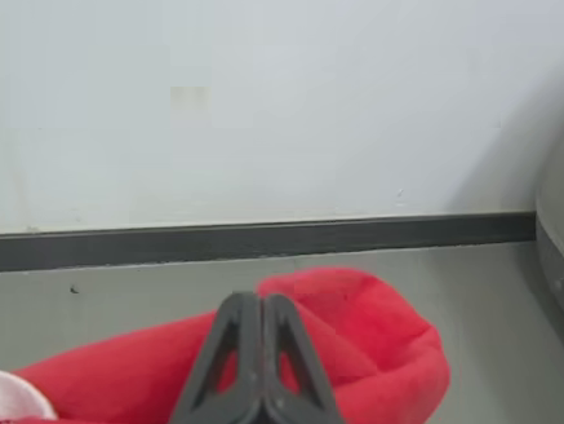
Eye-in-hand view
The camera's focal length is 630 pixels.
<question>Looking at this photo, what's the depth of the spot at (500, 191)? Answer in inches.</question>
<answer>Its depth is about 29.3 inches.</answer>
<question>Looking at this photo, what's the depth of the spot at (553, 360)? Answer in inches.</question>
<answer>Its depth is about 26.3 inches.</answer>
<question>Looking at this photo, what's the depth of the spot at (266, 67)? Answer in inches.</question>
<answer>Its depth is about 22.5 inches.</answer>
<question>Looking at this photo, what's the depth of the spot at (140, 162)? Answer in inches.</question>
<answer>Its depth is about 23.7 inches.</answer>
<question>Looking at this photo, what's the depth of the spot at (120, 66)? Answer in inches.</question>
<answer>Its depth is about 21.1 inches.</answer>
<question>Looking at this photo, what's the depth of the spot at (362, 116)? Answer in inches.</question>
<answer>Its depth is about 24.7 inches.</answer>
